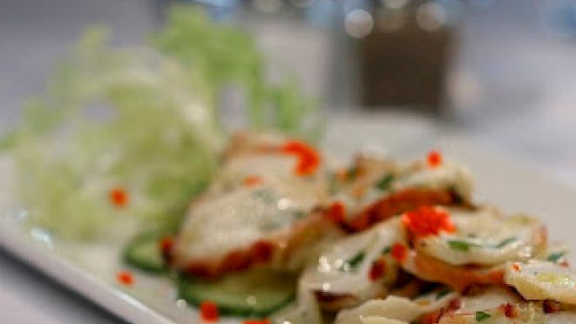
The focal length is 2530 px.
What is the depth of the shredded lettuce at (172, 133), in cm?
84.0
